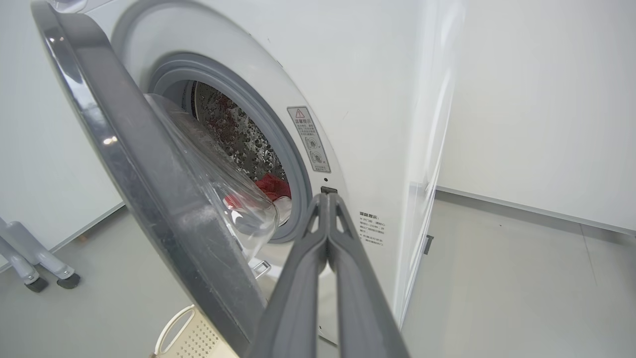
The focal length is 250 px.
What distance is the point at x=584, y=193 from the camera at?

I'd estimate 58.4 cm.

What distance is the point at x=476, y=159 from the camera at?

I'd estimate 69.7 cm.

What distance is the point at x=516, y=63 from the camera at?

I'd estimate 53.1 cm.

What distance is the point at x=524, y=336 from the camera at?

I'd estimate 51.5 cm.

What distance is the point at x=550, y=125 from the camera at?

I'd estimate 55.5 cm.

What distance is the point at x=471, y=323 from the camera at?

I'd estimate 55.5 cm.

